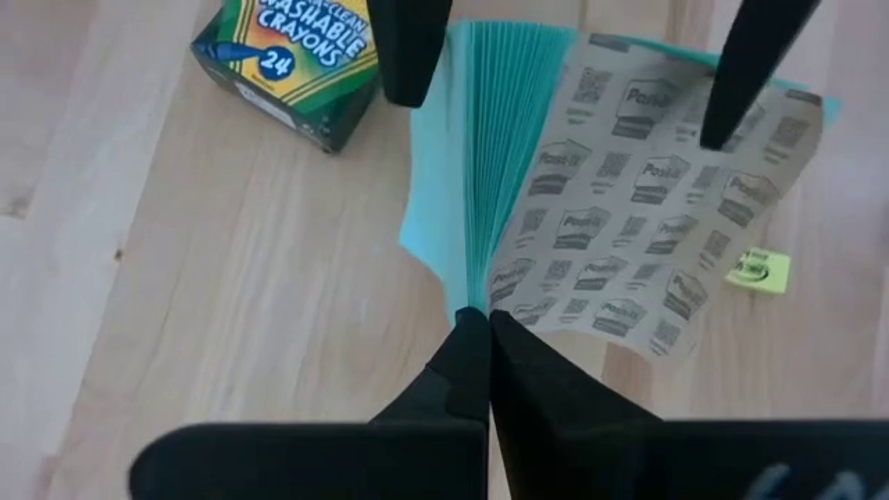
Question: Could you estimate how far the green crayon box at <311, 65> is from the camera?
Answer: 19.2 centimeters.

